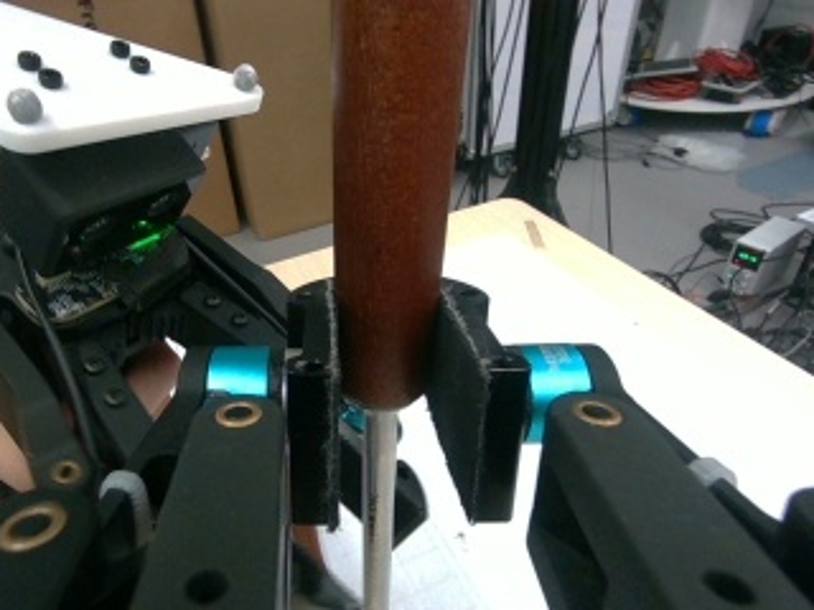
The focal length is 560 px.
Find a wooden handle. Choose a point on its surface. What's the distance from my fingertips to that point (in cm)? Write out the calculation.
Where the fingertips would meet: pixel (369, 335), depth ~ 11.2 cm
Wooden handle: pixel (398, 36), depth ~ 7.0 cm
Forward = object depth - fingertip depth = 7.0 - 11.2 = -4.2 cm
Right of the fingertips ~ 0.0 cm
Down from the fingertips ~ -4.1 cm
Distance = sqrt(forward**2 + right**2 + down**2) = sqrt((-4.2)**2 + 0.0**2 + (-4.1)**2) = 5.9 cm
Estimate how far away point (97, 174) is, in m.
0.119
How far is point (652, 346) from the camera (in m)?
0.459
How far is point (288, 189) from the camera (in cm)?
192.8
